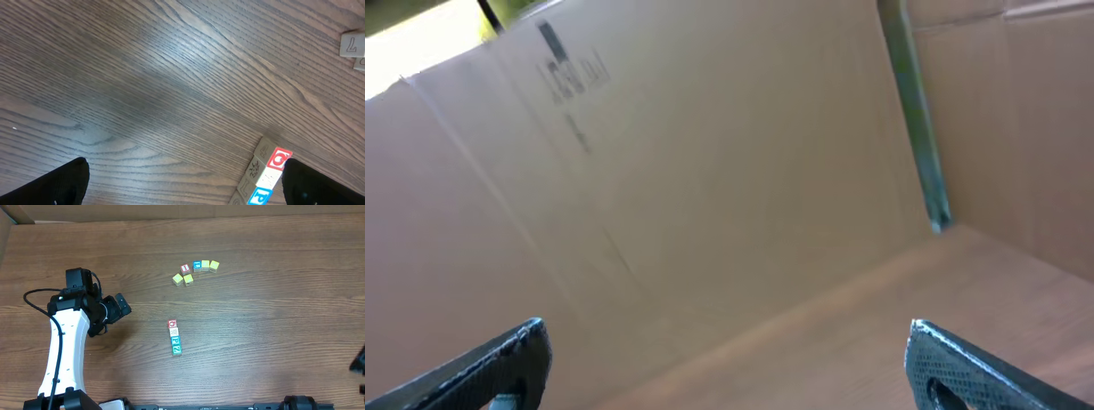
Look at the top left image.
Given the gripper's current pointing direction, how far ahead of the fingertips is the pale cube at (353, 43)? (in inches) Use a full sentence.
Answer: Along the tool axis, the pale cube at (353, 43) sits beyond the tool tip by 6.6 in.
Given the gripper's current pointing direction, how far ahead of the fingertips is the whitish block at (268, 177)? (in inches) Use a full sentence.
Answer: Along the tool axis, the whitish block at (268, 177) sits beyond the tool tip by 4.1 in.
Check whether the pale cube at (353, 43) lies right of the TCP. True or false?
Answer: true
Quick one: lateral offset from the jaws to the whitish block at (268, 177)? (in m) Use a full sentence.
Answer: In the left-right direction, the whitish block at (268, 177) is displaced from the claw by 0.114 m to the right.
